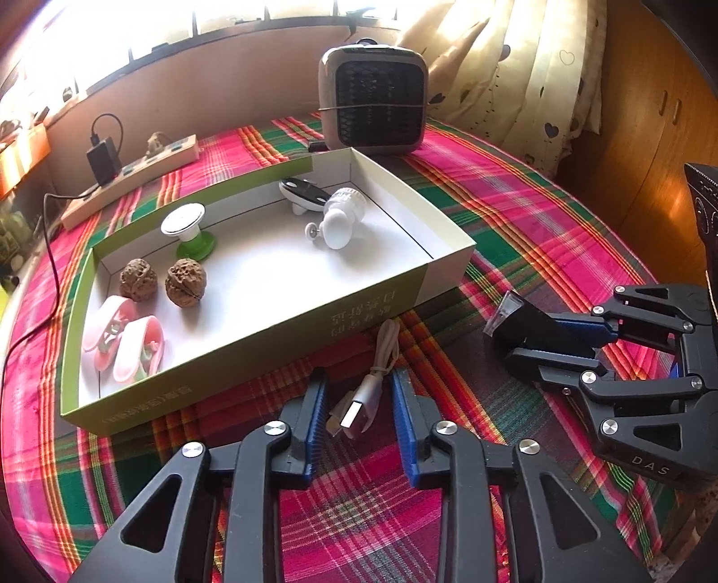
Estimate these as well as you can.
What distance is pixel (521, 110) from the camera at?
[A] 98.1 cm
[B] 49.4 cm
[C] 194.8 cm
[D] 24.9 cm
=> B
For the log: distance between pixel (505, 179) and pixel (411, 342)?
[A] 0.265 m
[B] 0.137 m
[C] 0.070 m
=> A
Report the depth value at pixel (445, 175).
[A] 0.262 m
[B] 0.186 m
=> A
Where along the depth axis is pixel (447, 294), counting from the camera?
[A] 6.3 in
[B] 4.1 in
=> A
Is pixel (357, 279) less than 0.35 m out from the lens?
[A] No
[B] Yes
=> B
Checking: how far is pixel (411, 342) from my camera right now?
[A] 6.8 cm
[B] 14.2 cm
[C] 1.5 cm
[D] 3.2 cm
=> B
